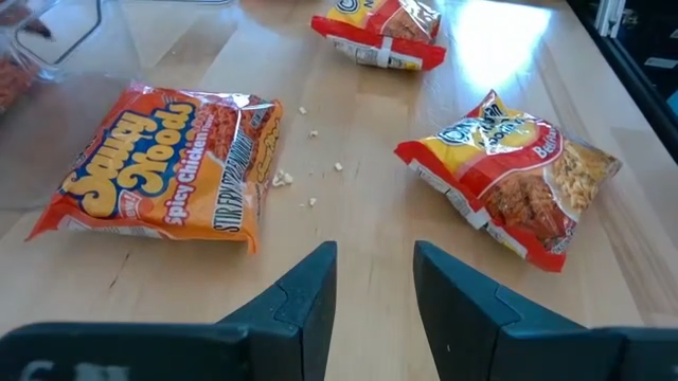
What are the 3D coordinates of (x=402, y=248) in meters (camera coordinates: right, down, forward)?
(0.037, 0.034, 0.215)

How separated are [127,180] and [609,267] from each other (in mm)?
293

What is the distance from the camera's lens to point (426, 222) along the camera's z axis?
8.99 inches

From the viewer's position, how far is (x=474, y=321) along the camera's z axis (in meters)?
0.07

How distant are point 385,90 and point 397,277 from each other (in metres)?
0.19

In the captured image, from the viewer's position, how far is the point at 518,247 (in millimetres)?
196

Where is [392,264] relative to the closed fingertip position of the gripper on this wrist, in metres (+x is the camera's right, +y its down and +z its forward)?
(0.020, 0.023, 0.098)

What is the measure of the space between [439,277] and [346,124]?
0.711ft

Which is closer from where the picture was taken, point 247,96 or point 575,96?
point 247,96

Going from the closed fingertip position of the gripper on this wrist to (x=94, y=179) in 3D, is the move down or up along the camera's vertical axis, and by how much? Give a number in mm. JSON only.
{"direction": "up", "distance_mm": 27}

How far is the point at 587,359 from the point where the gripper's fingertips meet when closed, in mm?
72

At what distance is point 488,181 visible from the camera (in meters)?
0.20

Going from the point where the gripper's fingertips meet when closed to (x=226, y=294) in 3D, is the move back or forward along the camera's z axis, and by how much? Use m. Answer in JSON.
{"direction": "forward", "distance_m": 0.077}

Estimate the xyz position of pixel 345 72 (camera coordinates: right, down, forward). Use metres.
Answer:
(0.004, -0.119, 0.334)

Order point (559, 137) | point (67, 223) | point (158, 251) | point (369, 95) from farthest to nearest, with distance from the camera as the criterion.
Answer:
point (369, 95) → point (559, 137) → point (158, 251) → point (67, 223)

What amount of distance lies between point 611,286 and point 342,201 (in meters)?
0.18

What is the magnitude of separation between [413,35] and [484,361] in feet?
1.02

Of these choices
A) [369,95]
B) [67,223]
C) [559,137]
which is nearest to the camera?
[67,223]

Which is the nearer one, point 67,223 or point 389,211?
point 67,223

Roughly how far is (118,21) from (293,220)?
31.7 centimetres

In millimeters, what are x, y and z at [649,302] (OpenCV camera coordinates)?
(186, 65, 205)

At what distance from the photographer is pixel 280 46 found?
35.4 centimetres

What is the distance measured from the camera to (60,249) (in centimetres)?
19.5

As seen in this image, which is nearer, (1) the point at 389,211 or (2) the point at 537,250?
(2) the point at 537,250

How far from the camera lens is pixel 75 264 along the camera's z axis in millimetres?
191

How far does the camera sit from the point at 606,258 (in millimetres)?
222

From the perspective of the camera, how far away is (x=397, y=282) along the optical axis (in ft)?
0.66
